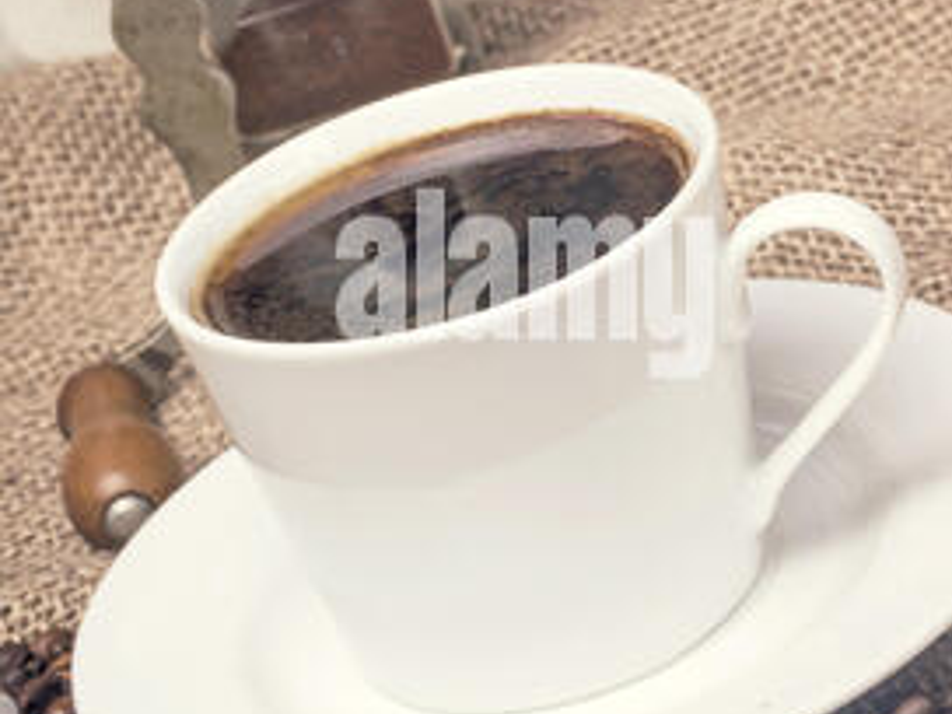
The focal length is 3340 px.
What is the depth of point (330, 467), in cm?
46.6
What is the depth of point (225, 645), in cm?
51.1
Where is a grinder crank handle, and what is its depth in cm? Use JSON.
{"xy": [166, 47], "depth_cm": 61.1}
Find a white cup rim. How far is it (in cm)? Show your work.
Position in the image: (386, 134)
Edge pixels: (155, 281), (701, 99)
Span in pixels = √((701 - 155)² + (281 - 99)²) = 576 px
Actual span ≈ 8.6 cm
Distance = focal length × actual span / span in pixels = 3340 × 8.6 / 576 = 49.9 cm
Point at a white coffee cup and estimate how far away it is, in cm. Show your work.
Position in the image: (523, 421)
Edge pixels: (264, 498), (901, 302)
Span in pixels = √((901 - 264)² + (498 - 302)²) = 666 px
Actual span ≈ 9.4 cm
Distance = focal length × actual span / span in pixels = 3340 × 9.4 / 666 = 47.1 cm
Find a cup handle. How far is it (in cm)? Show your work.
Position in the image: (866, 355)
Edge pixels: (764, 526), (831, 194)
Span in pixels = √((831 - 764)² + (526 - 194)²) = 339 px
Actual span ≈ 4.8 cm
Distance = focal length × actual span / span in pixels = 3340 × 4.8 / 339 = 47.3 cm
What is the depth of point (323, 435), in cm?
46.3
